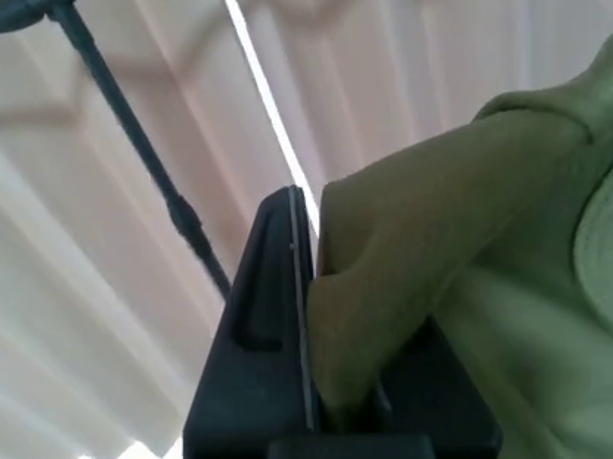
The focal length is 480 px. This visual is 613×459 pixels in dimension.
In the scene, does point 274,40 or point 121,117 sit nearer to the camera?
point 121,117

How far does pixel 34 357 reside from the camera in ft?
3.139

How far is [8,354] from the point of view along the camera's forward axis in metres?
0.938

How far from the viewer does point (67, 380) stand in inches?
40.09

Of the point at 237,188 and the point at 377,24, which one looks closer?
the point at 377,24

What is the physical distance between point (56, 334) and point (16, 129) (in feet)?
1.499

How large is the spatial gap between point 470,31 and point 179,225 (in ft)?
1.637

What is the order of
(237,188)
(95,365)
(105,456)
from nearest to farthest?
(237,188) → (95,365) → (105,456)

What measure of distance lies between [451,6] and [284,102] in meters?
0.268

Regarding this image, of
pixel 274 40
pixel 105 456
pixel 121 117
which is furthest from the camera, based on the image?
pixel 105 456

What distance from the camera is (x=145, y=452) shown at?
4.158 ft

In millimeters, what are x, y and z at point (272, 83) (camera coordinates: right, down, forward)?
(-49, -207, 685)

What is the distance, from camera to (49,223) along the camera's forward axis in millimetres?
764

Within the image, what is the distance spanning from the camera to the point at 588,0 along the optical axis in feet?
2.389

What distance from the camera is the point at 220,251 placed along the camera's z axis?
90.0 cm

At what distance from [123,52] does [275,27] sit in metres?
0.210

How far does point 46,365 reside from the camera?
977 millimetres

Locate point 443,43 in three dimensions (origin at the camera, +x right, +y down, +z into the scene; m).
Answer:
(0.199, -0.272, 0.717)

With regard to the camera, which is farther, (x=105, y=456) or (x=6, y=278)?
(x=105, y=456)

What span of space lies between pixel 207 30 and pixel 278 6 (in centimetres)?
9.9

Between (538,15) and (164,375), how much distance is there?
3.270ft

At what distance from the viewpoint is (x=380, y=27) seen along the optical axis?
68.1 centimetres

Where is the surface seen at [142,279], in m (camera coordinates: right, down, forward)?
(-0.307, 0.094, 0.892)
